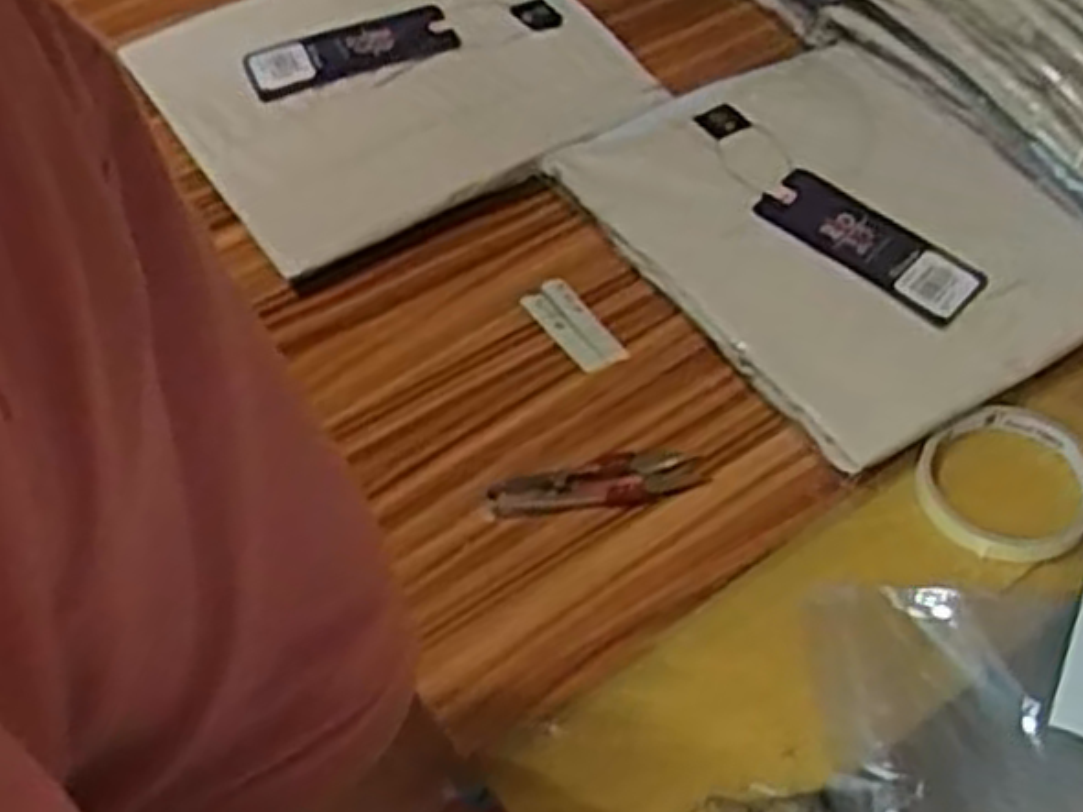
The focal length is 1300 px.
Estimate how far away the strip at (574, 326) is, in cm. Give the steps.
Endpoints: (538, 287), (610, 366)
Physical size: about 5.5 cm
Apparent size = sqrt((610 - 538)^2 + (366 - 287)^2) = 107 px
Distance from the camera = focal length * physical size / apparent size = 1300 * 5.5 / 107 = 66.8 cm
